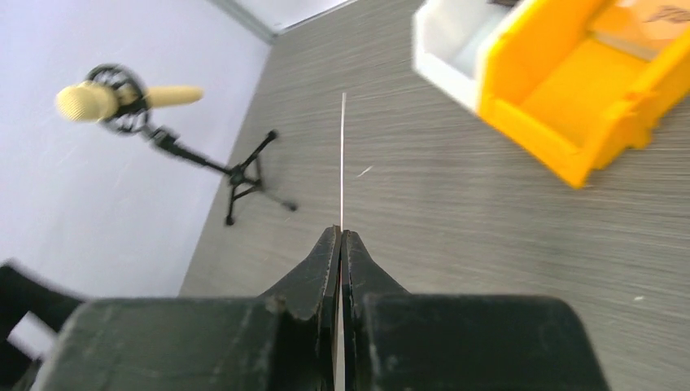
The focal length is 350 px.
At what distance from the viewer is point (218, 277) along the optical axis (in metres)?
0.64

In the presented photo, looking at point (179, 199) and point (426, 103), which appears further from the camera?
point (179, 199)

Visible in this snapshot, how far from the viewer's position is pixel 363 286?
8.4 cm

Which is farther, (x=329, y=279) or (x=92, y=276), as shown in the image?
(x=92, y=276)

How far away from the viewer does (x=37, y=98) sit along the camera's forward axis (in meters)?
0.60

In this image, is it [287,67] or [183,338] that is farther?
[287,67]

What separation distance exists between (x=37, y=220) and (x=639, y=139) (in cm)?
84.7

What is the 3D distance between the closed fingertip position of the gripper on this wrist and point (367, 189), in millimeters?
310

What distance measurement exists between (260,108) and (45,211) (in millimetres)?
435

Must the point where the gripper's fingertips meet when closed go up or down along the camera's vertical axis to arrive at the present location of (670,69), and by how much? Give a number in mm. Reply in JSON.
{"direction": "up", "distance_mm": 95}

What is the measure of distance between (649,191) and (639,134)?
4.4cm

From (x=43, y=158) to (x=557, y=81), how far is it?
78.6 centimetres

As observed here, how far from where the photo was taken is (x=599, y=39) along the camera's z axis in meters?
0.31

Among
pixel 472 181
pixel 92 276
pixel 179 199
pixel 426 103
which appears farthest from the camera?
pixel 179 199

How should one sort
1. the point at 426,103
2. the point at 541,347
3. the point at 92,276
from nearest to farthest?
the point at 541,347, the point at 426,103, the point at 92,276

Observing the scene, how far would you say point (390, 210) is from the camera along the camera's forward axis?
1.376 feet

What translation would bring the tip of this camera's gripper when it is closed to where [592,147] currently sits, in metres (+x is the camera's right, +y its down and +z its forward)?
(0.177, -0.051, 0.097)

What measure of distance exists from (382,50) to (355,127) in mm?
129

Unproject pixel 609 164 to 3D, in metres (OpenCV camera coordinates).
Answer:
(0.212, -0.026, 0.281)

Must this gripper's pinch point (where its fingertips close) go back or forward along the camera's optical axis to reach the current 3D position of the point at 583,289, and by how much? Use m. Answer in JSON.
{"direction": "forward", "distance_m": 0.117}

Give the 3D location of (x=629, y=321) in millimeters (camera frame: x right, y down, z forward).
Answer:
(196, 87, 242)

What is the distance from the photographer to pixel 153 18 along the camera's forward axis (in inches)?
27.83

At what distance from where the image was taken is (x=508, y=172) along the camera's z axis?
0.34 meters

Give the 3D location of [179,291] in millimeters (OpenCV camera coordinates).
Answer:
(-373, 210, 779)

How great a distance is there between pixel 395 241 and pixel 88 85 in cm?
43.6

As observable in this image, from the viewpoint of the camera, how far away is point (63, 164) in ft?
2.07

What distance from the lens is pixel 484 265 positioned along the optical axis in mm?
322
